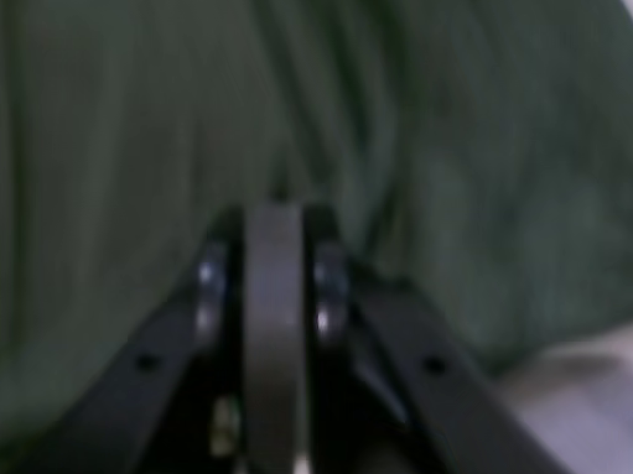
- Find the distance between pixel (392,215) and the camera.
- 18.7 centimetres.
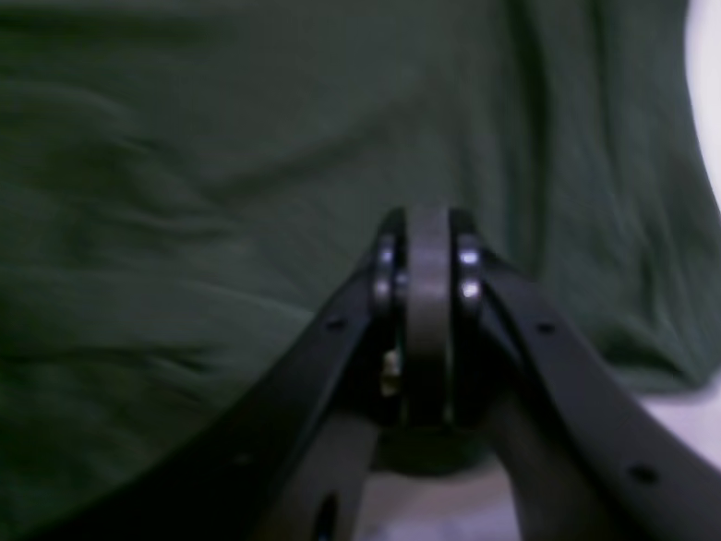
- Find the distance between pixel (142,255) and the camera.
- 20.0 centimetres.
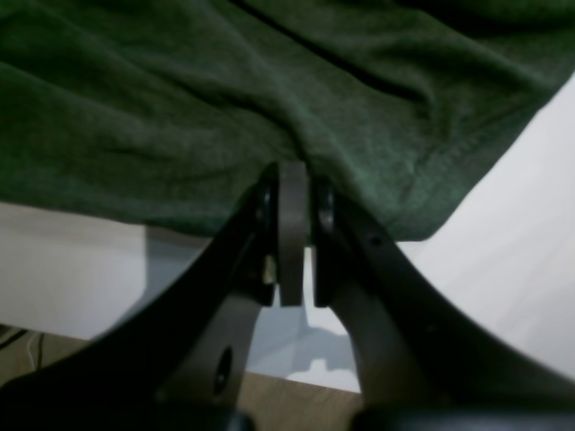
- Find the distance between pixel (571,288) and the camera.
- 20.9 centimetres.
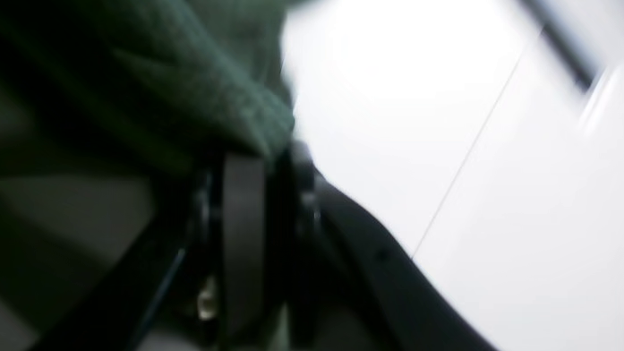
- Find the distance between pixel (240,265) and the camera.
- 9.3 centimetres.
